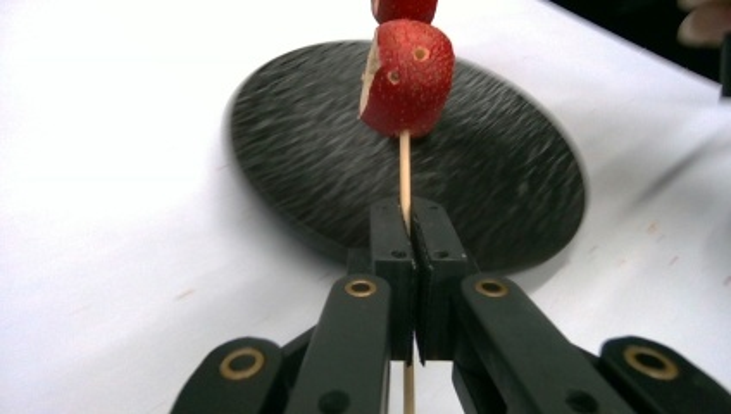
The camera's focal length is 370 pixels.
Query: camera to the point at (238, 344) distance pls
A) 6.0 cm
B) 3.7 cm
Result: A
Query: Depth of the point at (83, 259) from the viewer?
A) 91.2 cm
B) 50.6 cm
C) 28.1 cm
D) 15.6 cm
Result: D
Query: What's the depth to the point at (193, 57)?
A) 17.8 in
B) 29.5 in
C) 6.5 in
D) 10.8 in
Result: D
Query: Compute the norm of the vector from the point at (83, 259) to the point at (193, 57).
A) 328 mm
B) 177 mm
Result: B
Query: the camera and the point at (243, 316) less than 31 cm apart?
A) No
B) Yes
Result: B
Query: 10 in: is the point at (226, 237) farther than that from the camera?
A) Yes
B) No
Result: B
